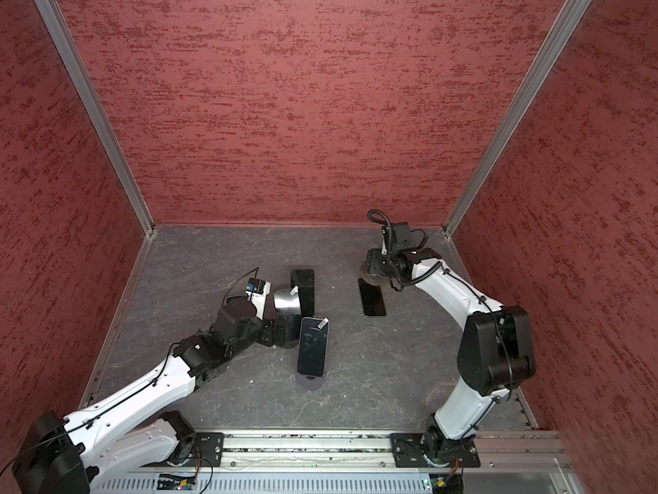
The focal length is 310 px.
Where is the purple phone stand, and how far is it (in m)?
(311, 382), 0.860 m
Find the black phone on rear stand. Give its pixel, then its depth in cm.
(305, 279), 93.8 cm
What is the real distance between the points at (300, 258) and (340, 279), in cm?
16.2
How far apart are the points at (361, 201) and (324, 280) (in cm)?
33.6
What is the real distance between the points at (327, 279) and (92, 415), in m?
0.78
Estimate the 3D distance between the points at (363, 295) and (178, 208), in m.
0.76
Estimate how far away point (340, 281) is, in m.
1.08
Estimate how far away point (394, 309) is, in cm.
101.4
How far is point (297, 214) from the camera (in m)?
1.22
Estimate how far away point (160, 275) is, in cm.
109.2
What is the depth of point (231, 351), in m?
0.61
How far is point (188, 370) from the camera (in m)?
0.53
